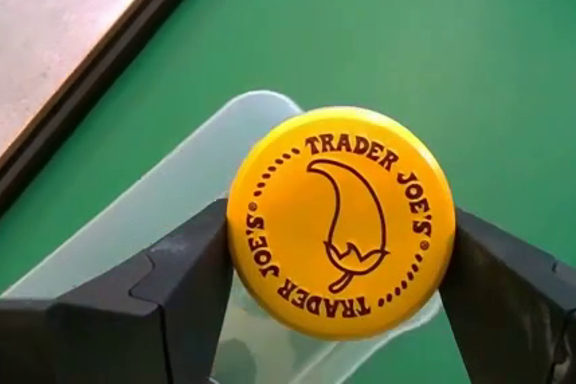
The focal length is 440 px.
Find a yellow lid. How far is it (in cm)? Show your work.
Location: (343, 214)
Opposite edges: (259, 141), (422, 305)
Apparent size = sqrt((422 - 259)^2 + (305 - 141)^2) = 231 px
Real size ≈ 4.6 cm
Distance = focal length * real size / apparent size = 440 * 4.6 / 231 = 8.8 cm
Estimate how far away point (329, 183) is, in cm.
8.9
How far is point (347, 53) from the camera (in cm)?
30.9
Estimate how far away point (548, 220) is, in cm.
26.8
